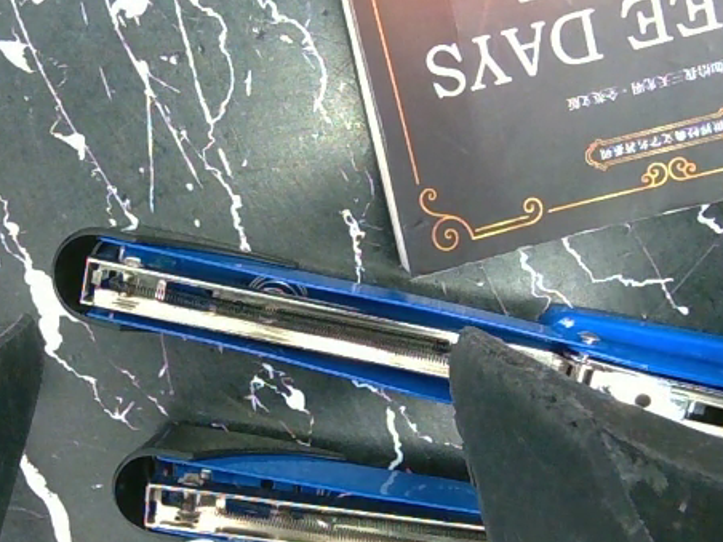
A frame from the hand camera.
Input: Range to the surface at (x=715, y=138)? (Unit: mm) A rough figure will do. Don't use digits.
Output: One hundred ninety-three millimetres.
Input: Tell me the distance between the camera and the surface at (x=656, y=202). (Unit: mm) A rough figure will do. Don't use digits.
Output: One hundred ninety-four millimetres.
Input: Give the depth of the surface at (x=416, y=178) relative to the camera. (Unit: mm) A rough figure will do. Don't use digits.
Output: One hundred eighty-one millimetres.
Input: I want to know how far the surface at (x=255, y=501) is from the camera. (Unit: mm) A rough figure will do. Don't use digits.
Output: One hundred ninety-two millimetres.
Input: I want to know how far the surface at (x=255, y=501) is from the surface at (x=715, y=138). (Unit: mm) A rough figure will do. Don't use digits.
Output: One hundred fifty-five millimetres.
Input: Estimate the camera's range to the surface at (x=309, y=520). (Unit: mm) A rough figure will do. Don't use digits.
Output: One hundred ninety-three millimetres.
